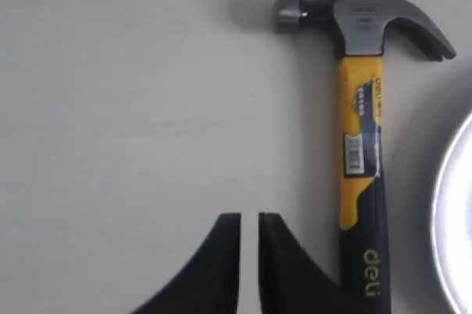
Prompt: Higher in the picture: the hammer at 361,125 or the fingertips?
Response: the hammer at 361,125

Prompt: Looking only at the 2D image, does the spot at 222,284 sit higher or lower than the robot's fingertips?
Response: lower

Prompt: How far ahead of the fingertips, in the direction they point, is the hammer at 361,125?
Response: 115 mm

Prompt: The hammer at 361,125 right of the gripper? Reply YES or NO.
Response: YES

